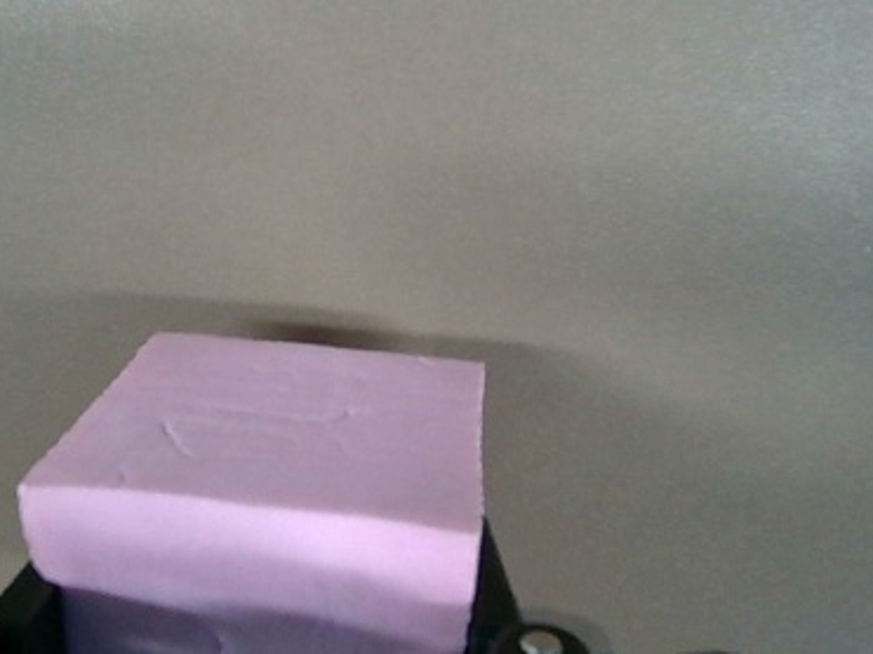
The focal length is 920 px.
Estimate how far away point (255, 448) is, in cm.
13.2
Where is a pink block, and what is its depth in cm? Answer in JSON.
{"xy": [255, 521], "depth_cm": 11.7}
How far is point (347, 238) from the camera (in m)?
0.205
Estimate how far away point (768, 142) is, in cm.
19.5
